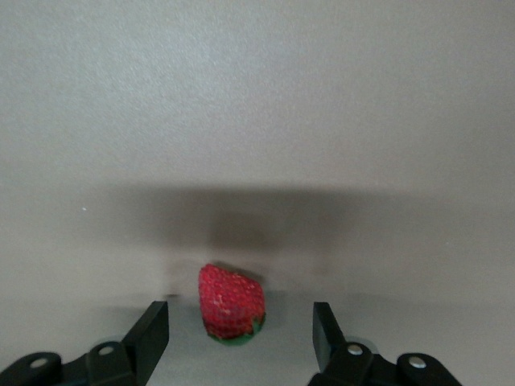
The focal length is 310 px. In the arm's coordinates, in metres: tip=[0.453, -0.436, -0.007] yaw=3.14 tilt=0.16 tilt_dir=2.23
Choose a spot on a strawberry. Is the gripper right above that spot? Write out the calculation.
Strawberry: at (232, 301)
Going straight down, the gripper lands at: (240, 314)
Error right in the picture ≈ -0.004 m
Error up in the picture ≈ 0.022 m
Picture right, in the arm's axes = (cos(yaw), sin(yaw)) = (cos(3.14), sin(3.14)) = (-1.000, 0.002)
Picture up, in the arm's axes = (-sin(yaw), cos(yaw)) = (-0.002, -1.000)
Move = error right × picture right + error up × picture up = -0.004 × (-1.000, 0.002) + 0.022 × (-0.002, -1.000) = (0.004, -0.022) m
Target = tip + move = (0.453, -0.436) + (0.004, -0.022) = (0.457, -0.458) m
Distance to move = √(0.004² + (-0.022)²) = 0.022 m
Lined up (within 0.02 m)? 0.022 ≥ 0.02, so no
